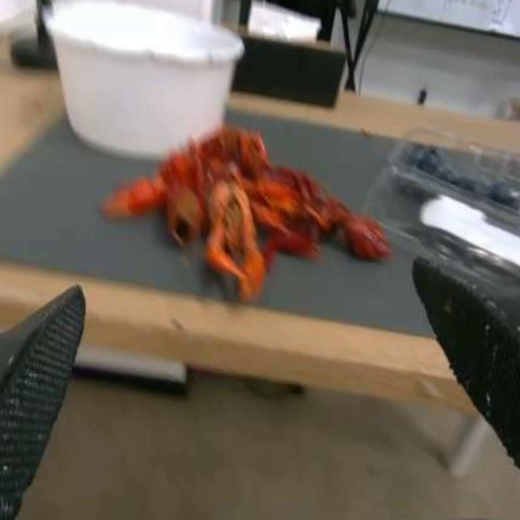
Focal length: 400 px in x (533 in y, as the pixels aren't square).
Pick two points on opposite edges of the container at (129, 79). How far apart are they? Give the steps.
Actual size ≈ 18.5 cm
Opposite edges: (58, 65), (226, 99)
Size in pixels = sqrt((226 - 58)^2 + (99 - 65)^2) = 171 px
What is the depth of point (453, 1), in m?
2.371
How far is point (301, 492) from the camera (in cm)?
105.2
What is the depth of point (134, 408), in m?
1.175
